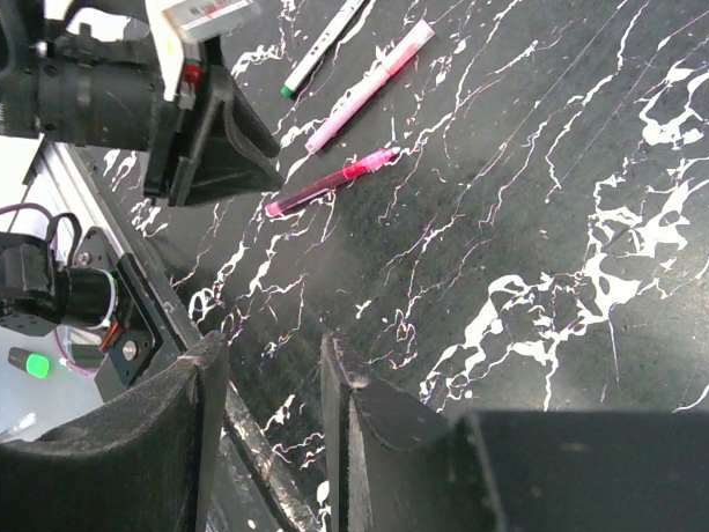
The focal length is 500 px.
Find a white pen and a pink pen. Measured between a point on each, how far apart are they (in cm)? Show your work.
White pen: at (326, 37), depth ≈ 39.3 cm
Pink pen: at (421, 34), depth ≈ 33.9 cm
Gap in the image plane ≈ 6.6 cm
Depth gap = 39.3 − 33.9 = 5.4 cm
Total distance = √(gap in the image plane² + depth gap²) = √(6.6² + 5.4²) = 8.5 cm
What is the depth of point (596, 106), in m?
0.27
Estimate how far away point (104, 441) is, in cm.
6.9
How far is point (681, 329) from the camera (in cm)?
23.7
